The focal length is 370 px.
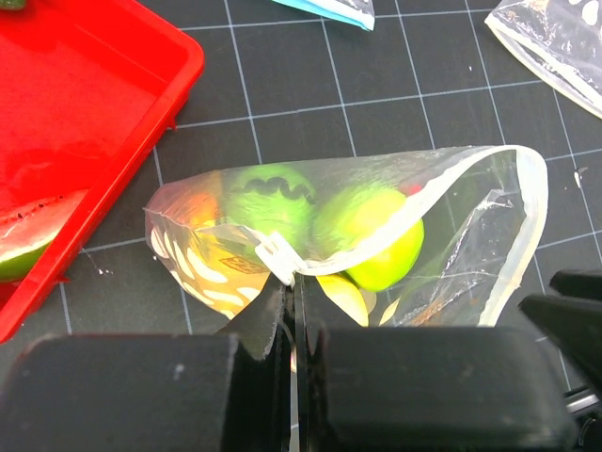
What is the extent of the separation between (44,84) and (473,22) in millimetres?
514

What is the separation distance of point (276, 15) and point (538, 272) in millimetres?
447

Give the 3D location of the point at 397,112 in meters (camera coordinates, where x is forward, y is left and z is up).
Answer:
(0.443, -0.115, 0.139)

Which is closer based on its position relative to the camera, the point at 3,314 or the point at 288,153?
the point at 3,314

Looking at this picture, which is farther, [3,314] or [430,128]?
[430,128]

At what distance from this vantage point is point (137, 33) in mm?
327

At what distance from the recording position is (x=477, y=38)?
48.5cm

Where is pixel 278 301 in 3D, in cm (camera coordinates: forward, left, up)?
(10.1, 0.6, -2.0)

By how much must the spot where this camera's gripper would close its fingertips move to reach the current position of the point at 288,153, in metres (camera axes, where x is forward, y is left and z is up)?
(0.257, 0.012, 0.099)

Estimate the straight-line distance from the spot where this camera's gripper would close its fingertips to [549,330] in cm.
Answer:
15.8

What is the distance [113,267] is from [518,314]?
1.512 ft

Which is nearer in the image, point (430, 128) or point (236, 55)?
point (236, 55)

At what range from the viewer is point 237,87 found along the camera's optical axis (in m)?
0.402

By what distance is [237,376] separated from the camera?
0.036 metres

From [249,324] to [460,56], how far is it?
1.668ft

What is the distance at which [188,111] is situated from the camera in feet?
1.270

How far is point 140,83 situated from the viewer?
1.230 ft

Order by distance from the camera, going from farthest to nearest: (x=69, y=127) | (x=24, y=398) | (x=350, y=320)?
(x=69, y=127)
(x=350, y=320)
(x=24, y=398)

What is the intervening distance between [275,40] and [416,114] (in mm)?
189

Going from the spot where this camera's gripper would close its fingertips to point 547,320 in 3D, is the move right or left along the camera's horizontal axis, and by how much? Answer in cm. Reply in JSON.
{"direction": "right", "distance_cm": 14.1}

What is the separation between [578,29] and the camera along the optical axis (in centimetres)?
47.8

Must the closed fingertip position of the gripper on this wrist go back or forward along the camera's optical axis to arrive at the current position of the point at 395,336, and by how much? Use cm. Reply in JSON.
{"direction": "back", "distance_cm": 11.5}

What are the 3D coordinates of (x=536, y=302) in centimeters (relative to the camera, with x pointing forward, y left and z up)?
(20.9, -13.4, -4.3)

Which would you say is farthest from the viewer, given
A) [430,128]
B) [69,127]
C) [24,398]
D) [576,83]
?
[576,83]

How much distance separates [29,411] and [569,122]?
634mm

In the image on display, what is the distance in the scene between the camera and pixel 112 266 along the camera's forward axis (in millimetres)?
352

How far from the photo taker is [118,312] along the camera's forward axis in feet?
1.143
